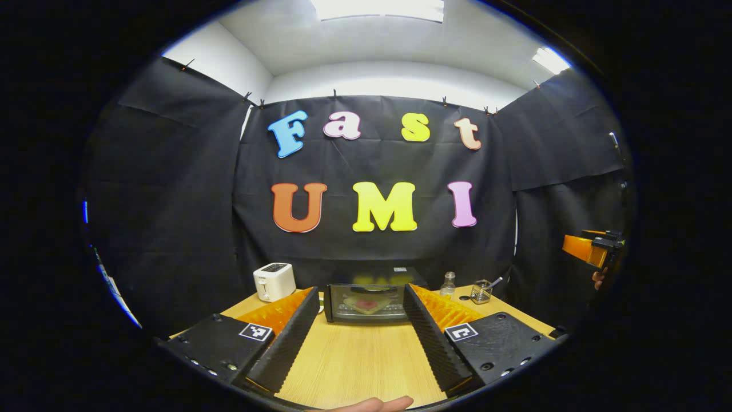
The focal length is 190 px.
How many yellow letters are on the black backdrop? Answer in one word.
Two
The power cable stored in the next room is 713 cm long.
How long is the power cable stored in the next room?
The power cable is 713 cm long.
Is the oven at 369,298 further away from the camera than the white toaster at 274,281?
no
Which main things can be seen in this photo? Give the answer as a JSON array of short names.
["colourful letters", "black curtains", "white toaster", "black oven", "wooden table", "gripper jaws", "ceiling light"]
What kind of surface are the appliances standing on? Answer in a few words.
A light wooden table
